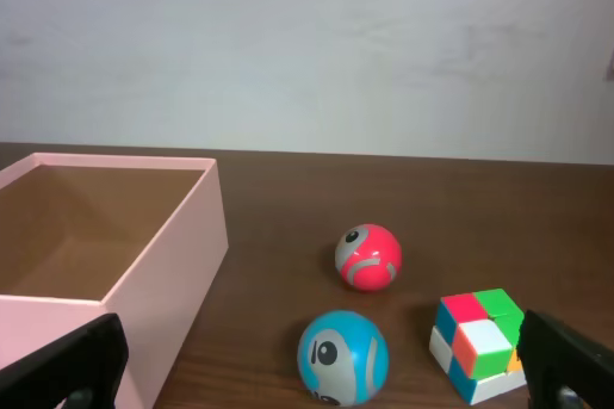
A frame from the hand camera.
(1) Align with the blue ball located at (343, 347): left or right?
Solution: right
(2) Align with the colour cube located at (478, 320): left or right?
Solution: right
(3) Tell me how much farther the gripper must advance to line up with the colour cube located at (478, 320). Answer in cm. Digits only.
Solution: 12.9
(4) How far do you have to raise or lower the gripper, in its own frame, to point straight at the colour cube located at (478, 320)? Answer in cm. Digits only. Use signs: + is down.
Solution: 11.5
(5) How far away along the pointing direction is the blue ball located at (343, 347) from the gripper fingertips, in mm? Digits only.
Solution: 102
